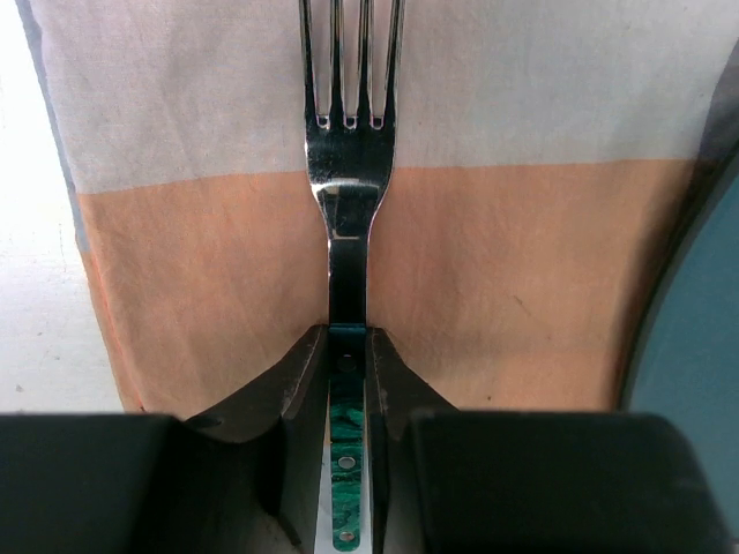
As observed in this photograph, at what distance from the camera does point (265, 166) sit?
11.7cm

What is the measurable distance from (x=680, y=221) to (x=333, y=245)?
0.103 metres

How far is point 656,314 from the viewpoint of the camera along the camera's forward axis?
0.130 metres

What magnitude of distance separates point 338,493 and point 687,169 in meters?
0.154

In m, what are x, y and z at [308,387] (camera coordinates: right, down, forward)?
(-0.012, 0.023, 0.100)

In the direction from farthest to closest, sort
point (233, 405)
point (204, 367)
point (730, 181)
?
point (204, 367) > point (730, 181) > point (233, 405)

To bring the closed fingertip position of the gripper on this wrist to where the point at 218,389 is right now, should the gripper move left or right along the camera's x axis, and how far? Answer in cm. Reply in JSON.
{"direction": "left", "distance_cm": 4.3}

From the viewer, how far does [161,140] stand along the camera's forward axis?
112 millimetres

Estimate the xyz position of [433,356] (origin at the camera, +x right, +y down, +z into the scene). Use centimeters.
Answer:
(2.3, 2.4, 15.0)

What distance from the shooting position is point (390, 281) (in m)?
0.136

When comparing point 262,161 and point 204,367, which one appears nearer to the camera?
point 262,161

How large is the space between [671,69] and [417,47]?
0.066m

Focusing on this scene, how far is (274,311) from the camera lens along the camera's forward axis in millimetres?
138

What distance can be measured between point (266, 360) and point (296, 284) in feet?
0.098

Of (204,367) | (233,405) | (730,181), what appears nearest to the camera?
(233,405)

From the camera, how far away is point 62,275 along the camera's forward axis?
0.130m

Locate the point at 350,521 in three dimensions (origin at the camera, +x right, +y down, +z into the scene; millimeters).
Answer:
(-5, 91, 173)

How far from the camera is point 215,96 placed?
0.109 meters

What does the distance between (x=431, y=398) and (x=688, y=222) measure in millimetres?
91

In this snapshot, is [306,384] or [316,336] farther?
[316,336]

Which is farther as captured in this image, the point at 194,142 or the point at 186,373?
the point at 186,373

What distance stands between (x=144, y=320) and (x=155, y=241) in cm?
2.7

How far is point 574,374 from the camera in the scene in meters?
0.158

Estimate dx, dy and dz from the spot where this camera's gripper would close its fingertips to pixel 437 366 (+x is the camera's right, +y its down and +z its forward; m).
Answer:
(0.030, 0.011, 0.003)

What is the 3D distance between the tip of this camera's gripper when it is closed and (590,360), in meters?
0.085

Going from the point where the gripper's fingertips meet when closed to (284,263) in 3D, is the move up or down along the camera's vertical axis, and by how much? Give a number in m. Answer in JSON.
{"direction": "up", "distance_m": 0.023}

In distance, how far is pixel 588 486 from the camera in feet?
0.101
